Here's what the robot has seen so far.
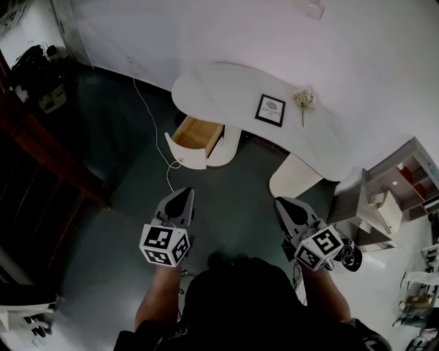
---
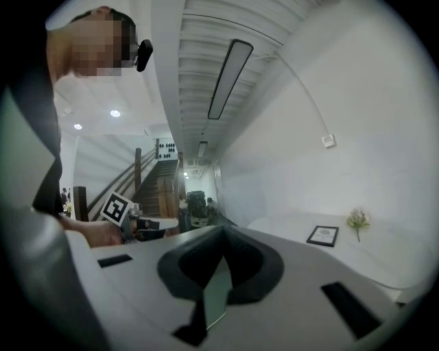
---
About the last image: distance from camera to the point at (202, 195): 3.74 m.
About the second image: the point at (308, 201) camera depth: 0.81 m.
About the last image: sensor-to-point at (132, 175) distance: 2.46 m.
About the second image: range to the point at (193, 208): 3.46 m.
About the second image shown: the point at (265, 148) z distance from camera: 1.36 m.
